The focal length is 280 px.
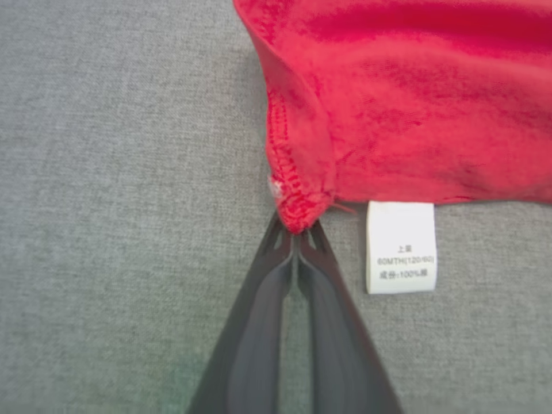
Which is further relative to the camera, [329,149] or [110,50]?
[110,50]

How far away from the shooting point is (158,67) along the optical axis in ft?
0.40

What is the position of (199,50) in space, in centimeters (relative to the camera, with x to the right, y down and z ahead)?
(-3.5, -7.1, 12.5)

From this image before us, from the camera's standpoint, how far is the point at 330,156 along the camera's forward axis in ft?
0.30

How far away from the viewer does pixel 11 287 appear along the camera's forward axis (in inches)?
3.64

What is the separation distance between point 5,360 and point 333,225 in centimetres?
11.6

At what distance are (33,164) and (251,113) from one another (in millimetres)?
84

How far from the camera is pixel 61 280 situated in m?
0.09

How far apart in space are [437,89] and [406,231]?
0.171ft

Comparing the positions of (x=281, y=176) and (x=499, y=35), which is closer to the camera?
(x=281, y=176)

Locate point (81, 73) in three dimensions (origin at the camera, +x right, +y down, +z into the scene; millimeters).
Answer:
(-83, -57, 118)

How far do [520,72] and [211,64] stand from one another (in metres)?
0.12

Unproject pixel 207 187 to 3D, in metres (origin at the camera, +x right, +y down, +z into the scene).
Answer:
(-0.025, -0.007, 0.105)

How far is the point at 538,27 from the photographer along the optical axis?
110mm

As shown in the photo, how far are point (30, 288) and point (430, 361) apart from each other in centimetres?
13.6

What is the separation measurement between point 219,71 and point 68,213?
0.267ft

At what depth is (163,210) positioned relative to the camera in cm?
10.2

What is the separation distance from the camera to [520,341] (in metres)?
0.10

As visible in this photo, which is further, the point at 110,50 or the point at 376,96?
the point at 110,50

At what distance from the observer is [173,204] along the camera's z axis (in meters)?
0.10

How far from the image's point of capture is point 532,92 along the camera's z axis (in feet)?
0.30
